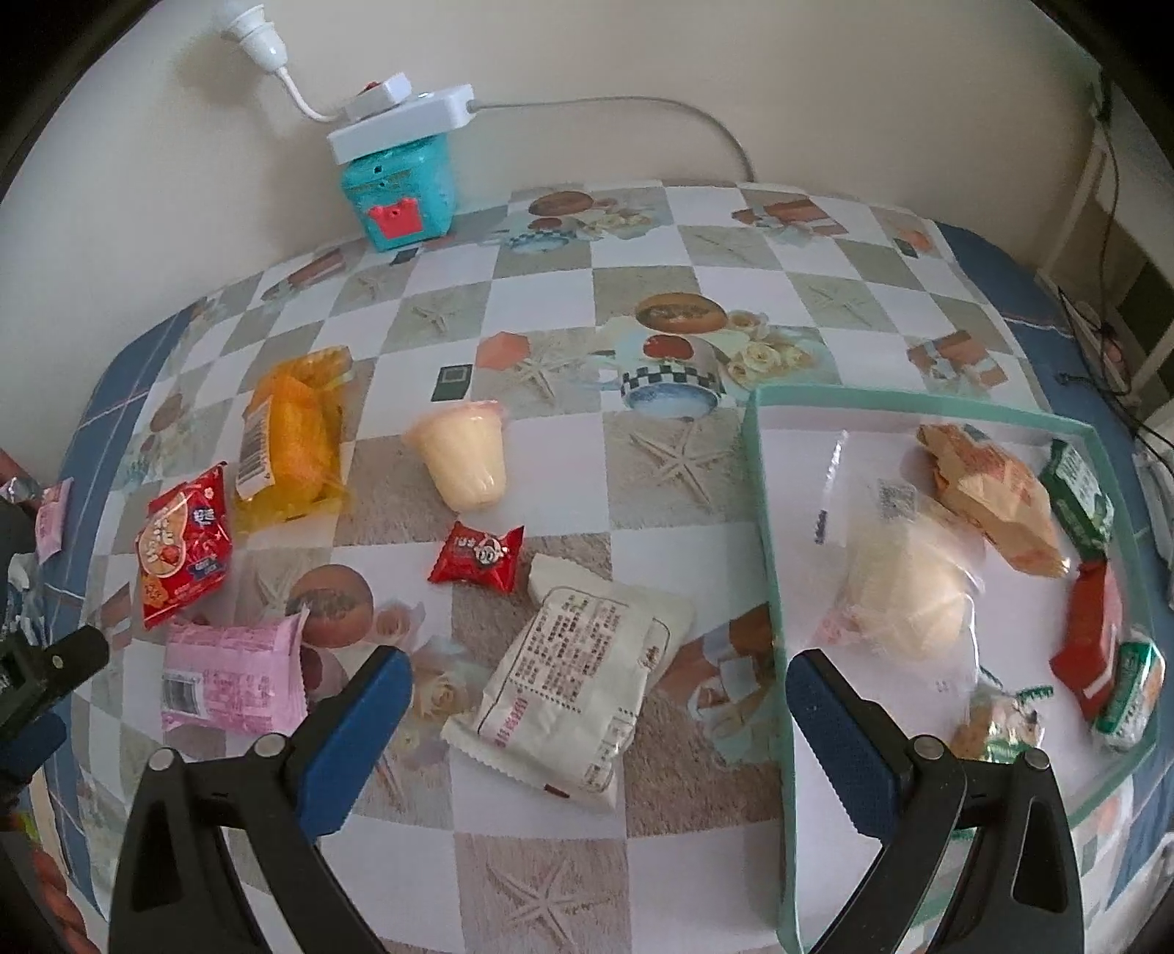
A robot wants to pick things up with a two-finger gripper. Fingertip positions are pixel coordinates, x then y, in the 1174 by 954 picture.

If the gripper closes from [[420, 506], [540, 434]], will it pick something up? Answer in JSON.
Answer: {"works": true}

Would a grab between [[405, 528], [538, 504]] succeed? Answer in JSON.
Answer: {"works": false, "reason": "slips"}

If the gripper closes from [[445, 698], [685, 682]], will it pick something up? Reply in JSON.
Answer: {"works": true}

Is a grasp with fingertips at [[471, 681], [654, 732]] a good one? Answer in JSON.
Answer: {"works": true}

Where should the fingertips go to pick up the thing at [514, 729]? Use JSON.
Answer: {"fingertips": [[489, 641], [671, 719]]}

